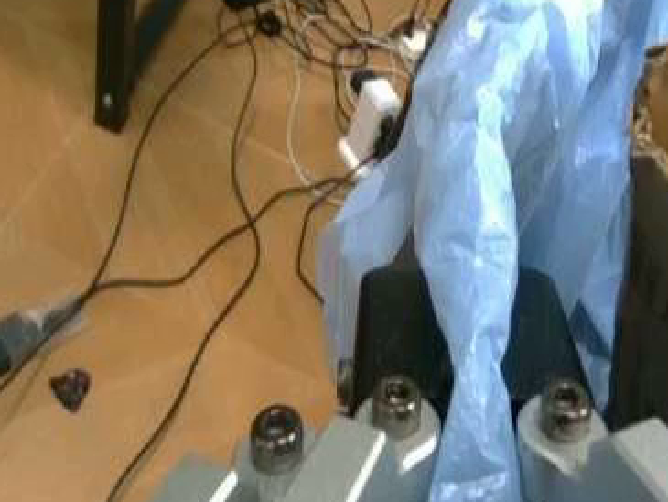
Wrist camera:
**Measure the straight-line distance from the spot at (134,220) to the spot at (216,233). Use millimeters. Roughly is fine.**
147 mm

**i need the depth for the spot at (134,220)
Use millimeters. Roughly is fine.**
1140 mm

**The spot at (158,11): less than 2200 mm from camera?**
yes

